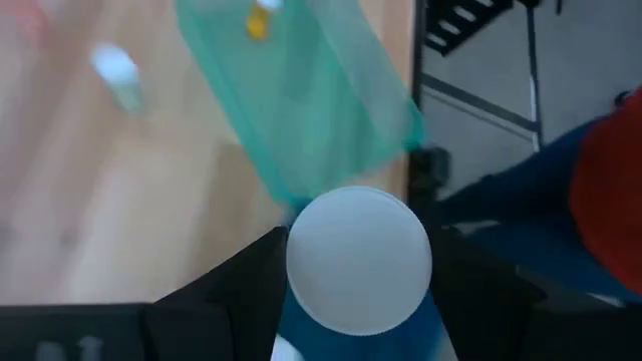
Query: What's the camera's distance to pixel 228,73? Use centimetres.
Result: 36.1cm
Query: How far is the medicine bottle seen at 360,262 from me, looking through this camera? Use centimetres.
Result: 9.8cm
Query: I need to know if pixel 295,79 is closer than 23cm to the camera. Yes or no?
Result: no
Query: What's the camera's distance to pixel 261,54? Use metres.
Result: 0.384m
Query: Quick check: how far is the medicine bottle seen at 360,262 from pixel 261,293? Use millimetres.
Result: 34mm
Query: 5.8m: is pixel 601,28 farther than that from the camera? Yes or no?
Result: no
